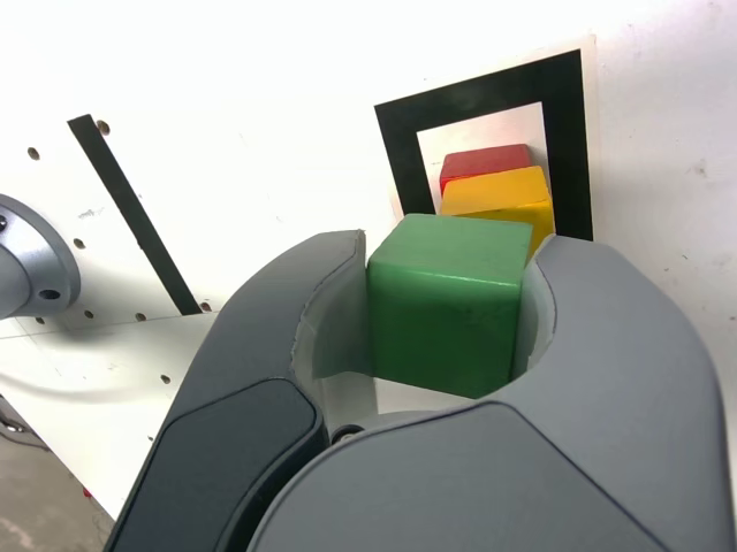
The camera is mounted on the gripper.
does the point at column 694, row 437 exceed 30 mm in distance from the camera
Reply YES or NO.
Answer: YES.
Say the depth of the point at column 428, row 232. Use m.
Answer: 0.126 m.
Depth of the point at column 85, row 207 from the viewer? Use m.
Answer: 0.309 m.
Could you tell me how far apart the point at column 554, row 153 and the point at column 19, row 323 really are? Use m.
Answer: 0.451 m.
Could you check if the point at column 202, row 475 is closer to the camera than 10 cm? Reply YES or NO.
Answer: YES.
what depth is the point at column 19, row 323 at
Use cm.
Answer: 39.7 cm.
